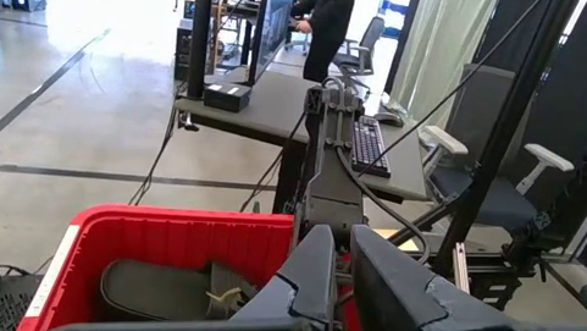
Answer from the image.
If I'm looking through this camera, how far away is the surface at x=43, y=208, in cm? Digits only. 225.0
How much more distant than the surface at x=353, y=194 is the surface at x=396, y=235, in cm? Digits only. 40.5
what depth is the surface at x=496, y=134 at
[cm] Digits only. 74.9
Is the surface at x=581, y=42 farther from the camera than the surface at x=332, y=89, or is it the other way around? surface at x=581, y=42
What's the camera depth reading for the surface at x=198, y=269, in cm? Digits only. 64.5
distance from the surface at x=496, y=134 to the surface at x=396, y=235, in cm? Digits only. 28.5
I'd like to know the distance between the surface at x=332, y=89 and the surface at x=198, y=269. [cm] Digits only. 35.7
